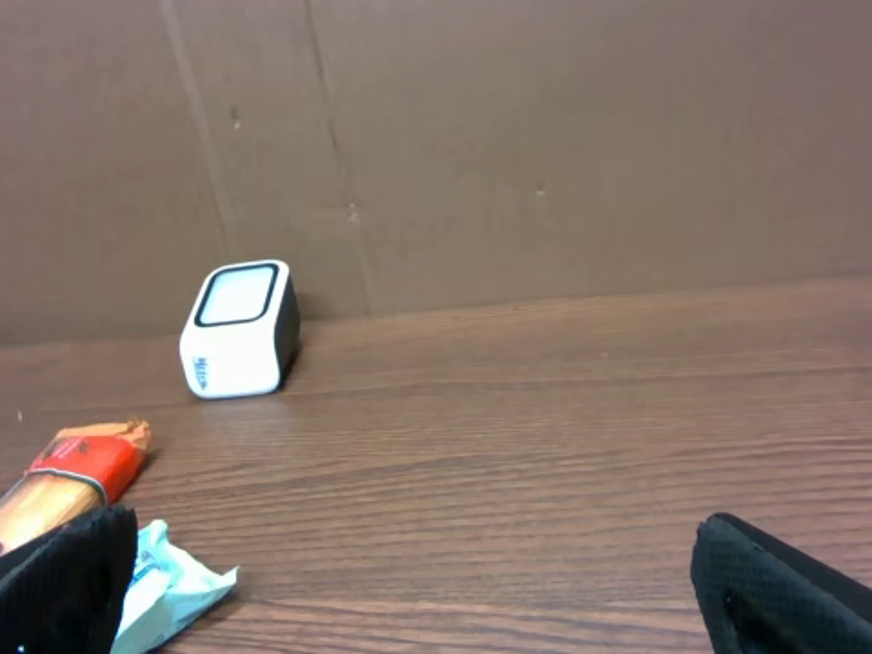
Compared with the fingertips, the teal packet sits off to the side by 4.9in to the left.
The depth of the teal packet is 11.9in.
Seen from the wrist camera, the teal packet sits off the gripper axis vertically, at 7.0in down.
